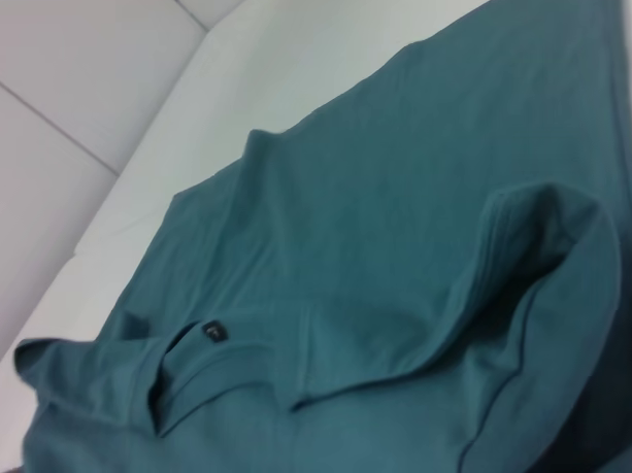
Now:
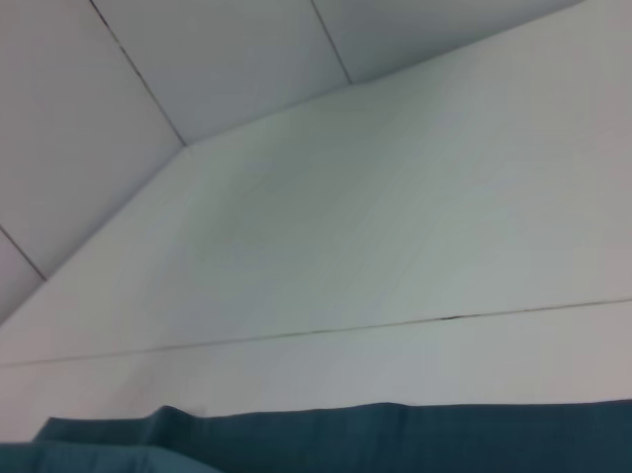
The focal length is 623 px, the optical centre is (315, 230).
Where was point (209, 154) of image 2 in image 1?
[234, 26]
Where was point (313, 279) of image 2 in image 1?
[339, 70]
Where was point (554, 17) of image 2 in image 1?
out of view
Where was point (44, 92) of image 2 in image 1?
[73, 3]
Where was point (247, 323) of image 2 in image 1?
[291, 121]
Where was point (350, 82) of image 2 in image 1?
out of view
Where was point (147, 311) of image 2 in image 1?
[210, 152]
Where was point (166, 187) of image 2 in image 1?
[203, 66]
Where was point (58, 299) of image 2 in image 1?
[137, 178]
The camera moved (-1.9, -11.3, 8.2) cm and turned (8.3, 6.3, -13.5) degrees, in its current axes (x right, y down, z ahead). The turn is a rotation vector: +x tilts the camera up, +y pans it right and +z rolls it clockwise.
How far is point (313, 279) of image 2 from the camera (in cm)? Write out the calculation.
Same point in image 1: (339, 70)
Lens distortion: small
Corrected for the turn = (339, 70) rotated by (-8.3, -6.3, 13.5) degrees = (297, 165)
Disparity in y = 165 - 279 = -114 px
Pixels from centre = 165 - 230 = -65 px
Depth = (focal length · move down - pixels from centre · move ahead) / disparity = (623 · (-11.3) - (-65) · 8.2) / (-114) = (-7039.9 - (-533)) / (-114) = -6506.9 / (-114) = 57.1 cm
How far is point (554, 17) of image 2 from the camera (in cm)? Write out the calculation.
Same point in image 1: out of view, so can't triangulate
Depth ≈ 84.3 cm
